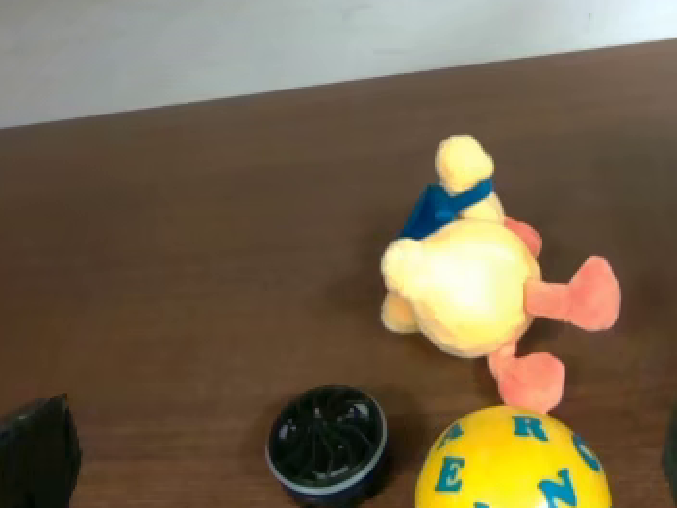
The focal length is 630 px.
<question>Name the horizontal side of the gripper, as seen in the picture, where the yellow lettered ball is.</question>
<answer>right</answer>
<question>To line up sideways with the yellow plush duck, should the gripper move to the left or to the right?</question>
<answer>right</answer>
<question>The yellow lettered ball stays where it is. Does the yellow plush duck need to move up or down in the image to get there?</question>
<answer>down</answer>
